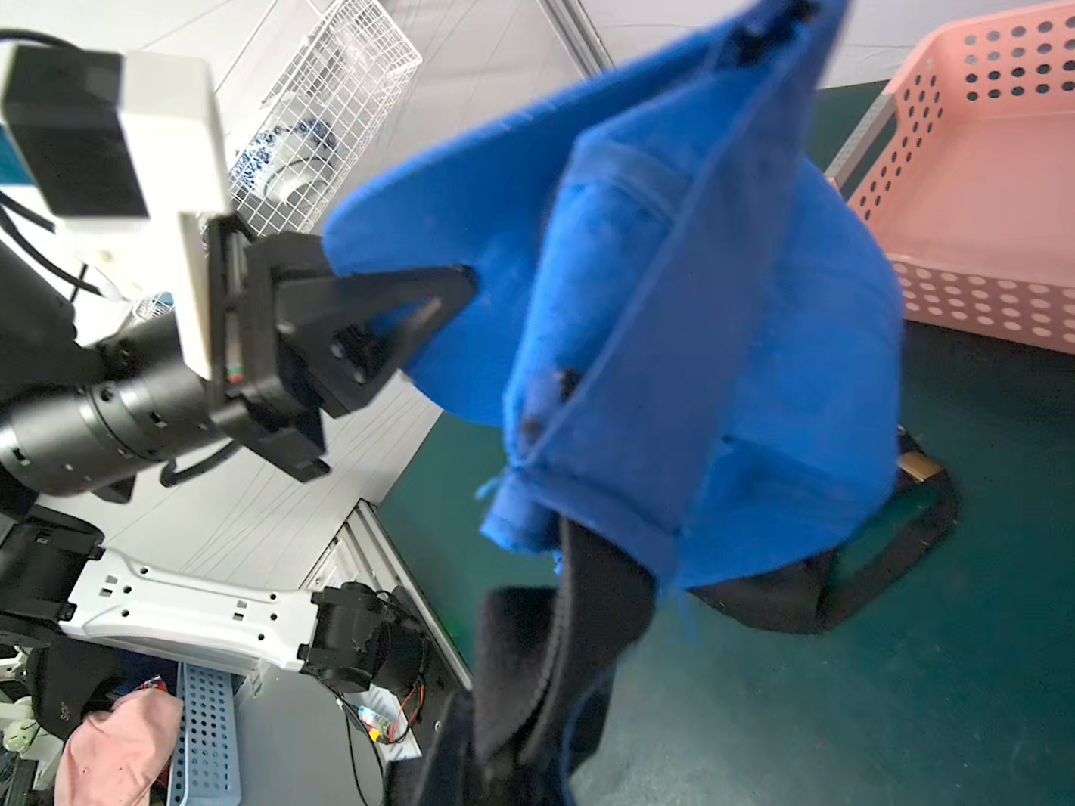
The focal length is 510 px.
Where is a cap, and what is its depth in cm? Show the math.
Position in the image: (121, 745)
Endpoints: (57, 777), (148, 804)
Size in the image = sqrt((148 - 57)**2 + (804 - 777)**2) = 95 px
Actual size ~ 12.1 cm
Depth = focal length * actual size / size in the image = 510 * 12.1 / 95 = 65.0 cm
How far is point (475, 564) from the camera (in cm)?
59.7
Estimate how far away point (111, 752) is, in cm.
69.3
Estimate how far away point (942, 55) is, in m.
0.408
